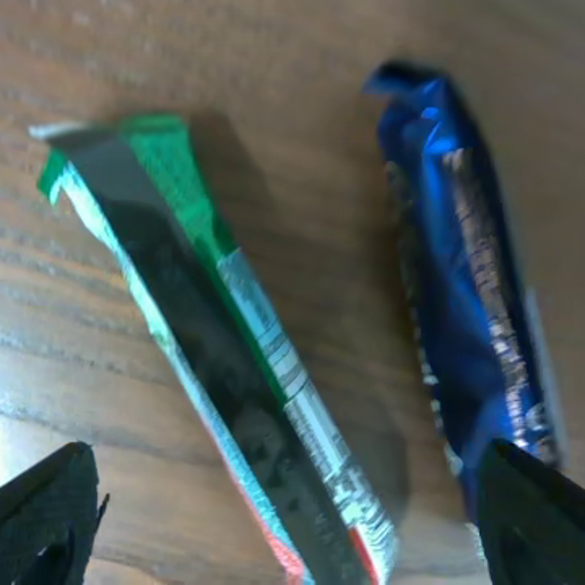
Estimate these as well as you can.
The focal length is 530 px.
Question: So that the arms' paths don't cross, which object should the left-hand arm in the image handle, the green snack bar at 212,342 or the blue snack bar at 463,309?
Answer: the green snack bar

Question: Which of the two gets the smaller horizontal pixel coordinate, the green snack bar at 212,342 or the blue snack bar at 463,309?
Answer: the green snack bar

